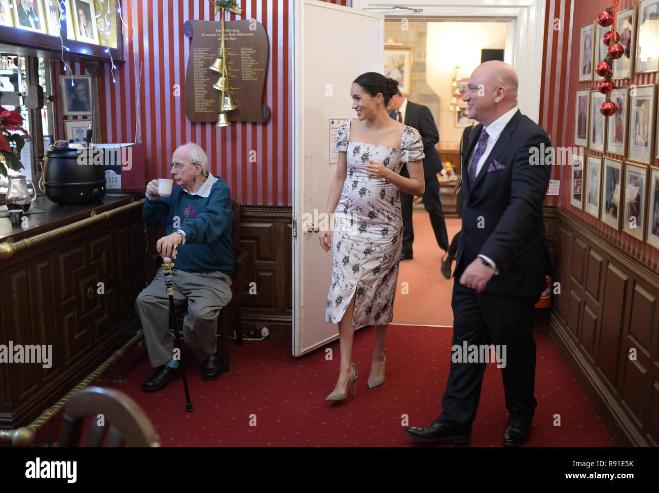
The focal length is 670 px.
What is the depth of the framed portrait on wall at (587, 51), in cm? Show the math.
Opposite edges: (588, 24), (585, 82)
Real size ≈ 34.7 cm
Size in pixels = √((588 - 585)² + (82 - 24)²) = 58 px
Distance = focal length × real size / size in pixels = 670 × 34.7 / 58 = 400.8 cm
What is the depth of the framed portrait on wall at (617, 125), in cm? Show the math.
Opposite edges: (619, 87), (616, 154)
Real size ≈ 33.8 cm
Size in pixels = √((619 - 616)² + (154 - 87)²) = 67 px
Distance = focal length × real size / size in pixels = 670 × 33.8 / 67 = 338.0 cm
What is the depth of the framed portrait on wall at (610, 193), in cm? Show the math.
Opposite edges: (613, 159), (610, 226)
Real size ≈ 34.9 cm
Size in pixels = √((613 - 610)² + (226 - 159)²) = 67 px
Distance = focal length × real size / size in pixels = 670 × 34.9 / 67 = 349.0 cm
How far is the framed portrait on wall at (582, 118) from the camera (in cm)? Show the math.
Opposite edges: (582, 89), (581, 146)
Real size ≈ 34.5 cm
Size in pixels = √((582 - 581)² + (146 - 89)²) = 57 px
Distance = focal length × real size / size in pixels = 670 × 34.5 / 57 = 405.5 cm
